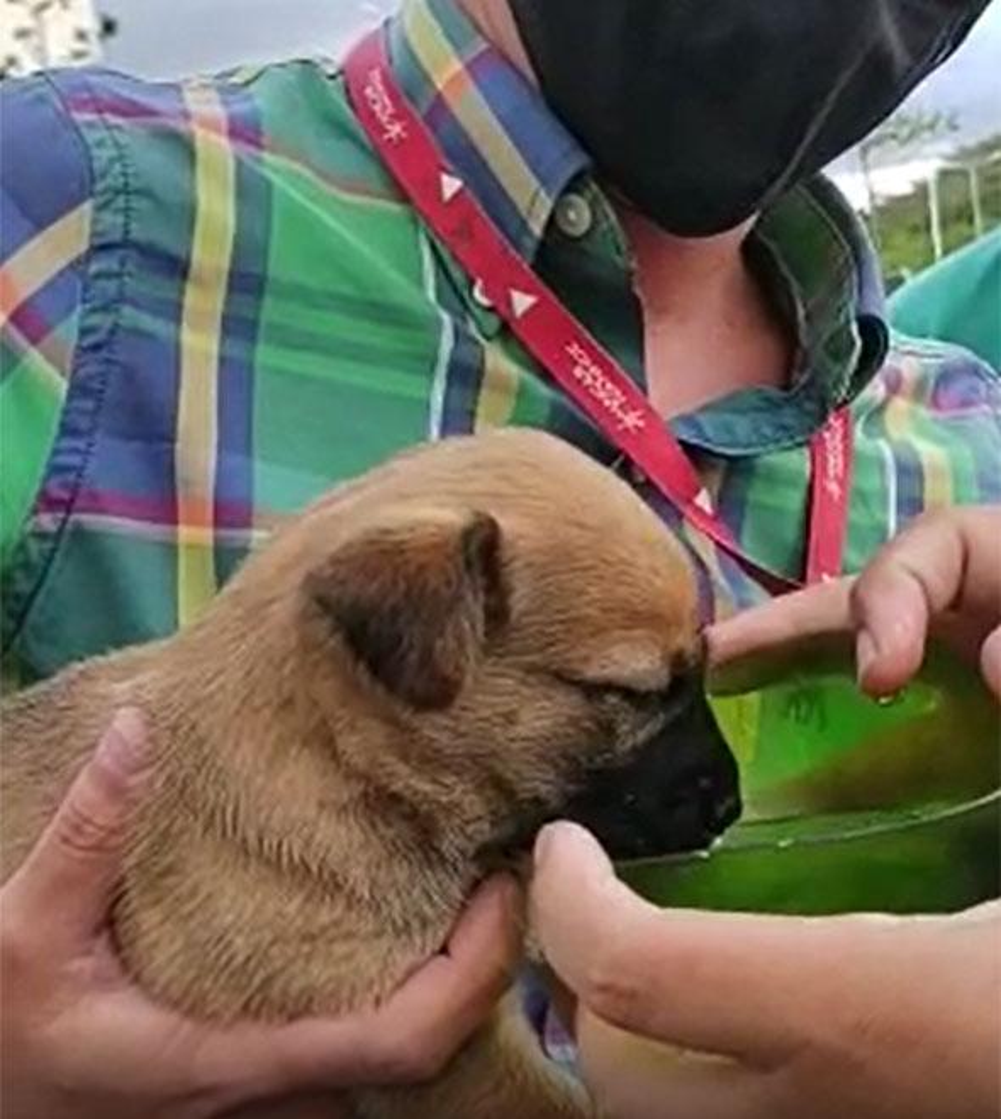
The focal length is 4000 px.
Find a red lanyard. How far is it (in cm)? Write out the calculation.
Location: (574, 336)
Endpoints: (345, 72), (833, 575)
Size in the image = √((833 − 345)² + (575 − 72)²) = 701 px
Actual size ≈ 24.0 cm
Depth = focal length × actual size ÷ size in the image = 4000 × 24.0 ÷ 701 = 136.9 cm
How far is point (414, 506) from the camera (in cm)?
119.7
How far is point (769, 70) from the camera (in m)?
1.386
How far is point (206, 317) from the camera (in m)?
1.335
